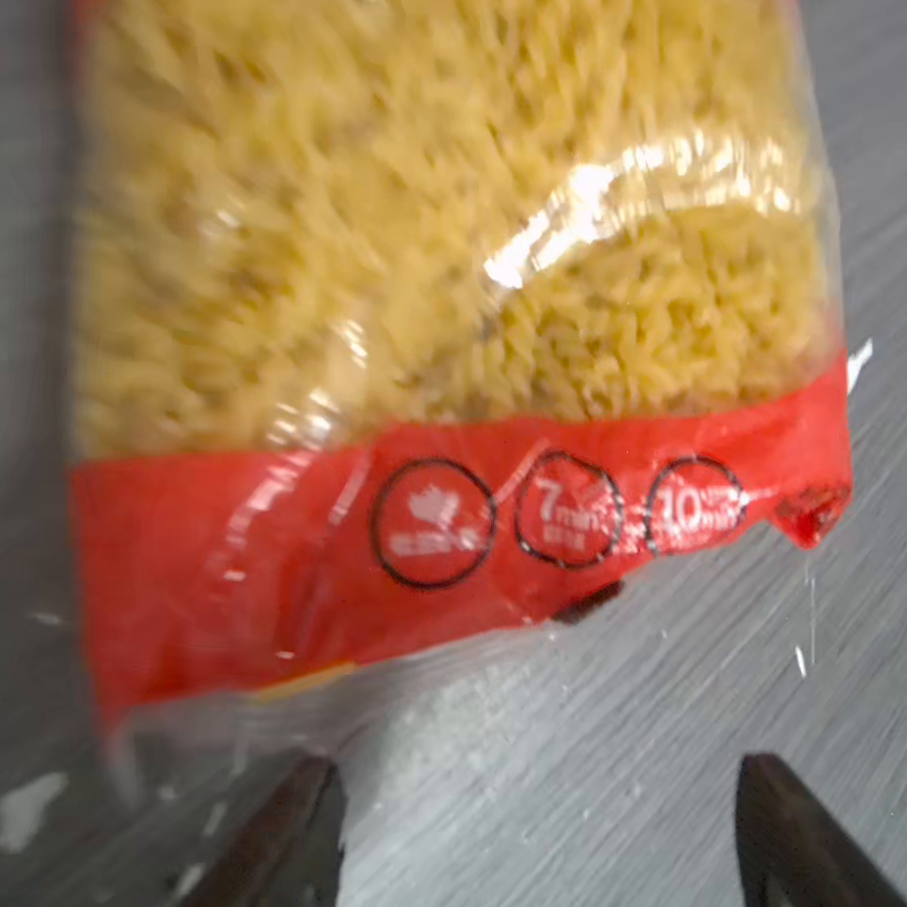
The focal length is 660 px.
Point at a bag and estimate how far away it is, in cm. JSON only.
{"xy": [461, 334], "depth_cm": 11.4}
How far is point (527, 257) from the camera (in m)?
0.120
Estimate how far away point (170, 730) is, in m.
0.114
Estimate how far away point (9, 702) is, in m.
0.104
